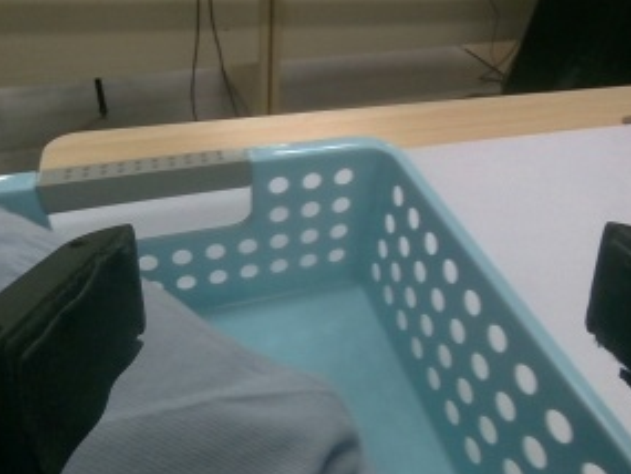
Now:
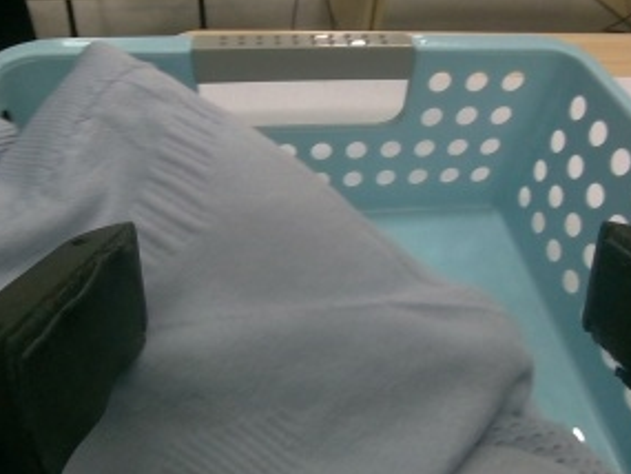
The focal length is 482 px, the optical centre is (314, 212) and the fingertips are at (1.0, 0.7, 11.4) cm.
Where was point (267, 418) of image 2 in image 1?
out of view
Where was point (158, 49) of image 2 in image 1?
[4, 189]
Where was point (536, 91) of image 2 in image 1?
[367, 182]
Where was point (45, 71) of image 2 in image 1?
out of view
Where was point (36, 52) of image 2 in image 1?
out of view
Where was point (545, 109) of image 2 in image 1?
[377, 196]
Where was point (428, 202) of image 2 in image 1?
[296, 286]
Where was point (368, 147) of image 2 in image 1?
[226, 247]
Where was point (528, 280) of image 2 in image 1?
[388, 347]
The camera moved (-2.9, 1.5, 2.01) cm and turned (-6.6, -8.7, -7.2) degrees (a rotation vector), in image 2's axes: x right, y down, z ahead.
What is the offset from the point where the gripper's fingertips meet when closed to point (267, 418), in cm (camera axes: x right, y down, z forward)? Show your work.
In image 1: out of view, so can't triangulate
Estimated depth: about 10.7 cm
Right of the camera = (x - centre x) * depth / focal length = (267 - 314) * 10.7 / 482 = -1.0 cm
Down from the camera = (y - centre y) * depth / focal length = (418 - 212) * 10.7 / 482 = 4.6 cm
From the fingertips = (right, down, depth) - fingertips = (-1.0, 4.6, 10.7) - (1.0, 0.7, 11.4) = (-2.0, 3.9, -0.7) cm
If I closed now, would that point be between the fingertips? no
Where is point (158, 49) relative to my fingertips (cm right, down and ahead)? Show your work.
In image 1: (4, 189)
Lens distortion: small
With the camera's turn undone = (4, 189) rotated by (6.6, 8.7, 7.2) degrees = (103, 105)
Shift in y = 105 - 49 = 56 px
Pixels from centre = 105 - 212 = -107 px
Depth = (focal length * move down - pixels from centre * move ahead) / shift = (482 * 1.5 - (-107) * 2.01) / 56 = (723 - (-215.07)) / 56 = 938.07 / 56 = 16.8 cm
Right of the camera = (x - centre x) * depth / focal length = (158 - 314) * 16.8 / 482 = -5.4 cm
Down from the camera = (y - centre y) * depth / focal length = (49 - 212) * 16.8 / 482 = -5.7 cm
From the fingertips = (right, down, depth) - fingertips = (-5.4, -5.7, 16.8) - (1.0, 0.7, 11.4) = (-6.4, -6.4, 5.4) cm
If I closed now, would that point be between the fingertips? no
